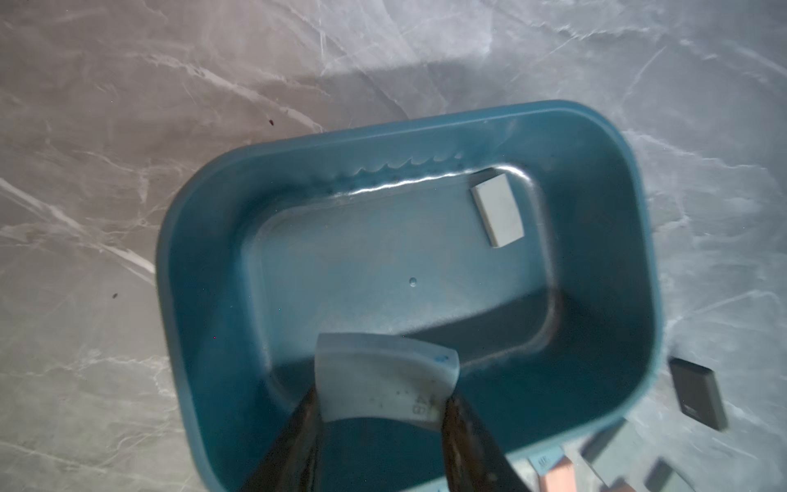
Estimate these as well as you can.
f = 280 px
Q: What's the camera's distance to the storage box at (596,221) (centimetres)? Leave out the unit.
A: 17.5
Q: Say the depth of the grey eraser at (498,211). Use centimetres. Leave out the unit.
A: 19.4
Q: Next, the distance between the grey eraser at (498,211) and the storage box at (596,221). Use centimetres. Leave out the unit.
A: 5.8
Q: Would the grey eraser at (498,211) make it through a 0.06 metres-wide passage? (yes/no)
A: Yes.
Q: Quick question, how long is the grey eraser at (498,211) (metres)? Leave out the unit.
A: 0.045
